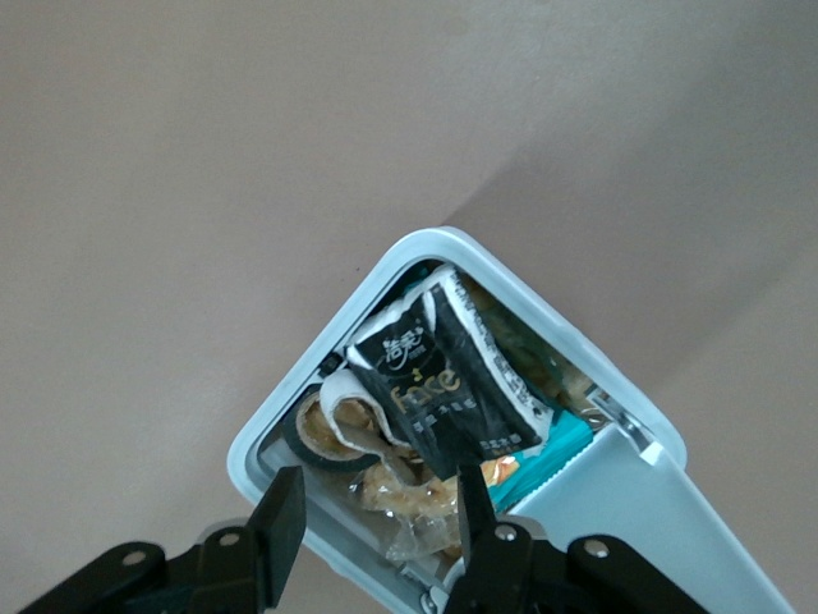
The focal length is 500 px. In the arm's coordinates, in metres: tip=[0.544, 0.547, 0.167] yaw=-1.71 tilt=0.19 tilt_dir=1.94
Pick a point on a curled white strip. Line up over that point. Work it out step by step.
Curled white strip: at (352, 403)
Where the gripper would land: (396, 446)
Gap right in the image ≈ -0.020 m
Gap up in the image ≈ 0.012 m
Image right, in the arm's axes = (cos(yaw), sin(yaw)) = (cos(-1.71), sin(-1.71)) = (-0.139, -0.990)
Image up, in the arm's axes = (-sin(yaw), cos(yaw)) = (0.990, -0.139)
Move = gap right · image right + gap up · image up = -0.020 · (-0.139, -0.990) + 0.012 · (0.990, -0.139) = (0.015, 0.018) m
Target = tip + move = (0.544, 0.547) + (0.015, 0.018) = (0.559, 0.565) m
Distance to move = √(0.015² + 0.018²) = 0.023 m
Lined up already (within 0.02 m)? 0.023 ≥ 0.02, so no
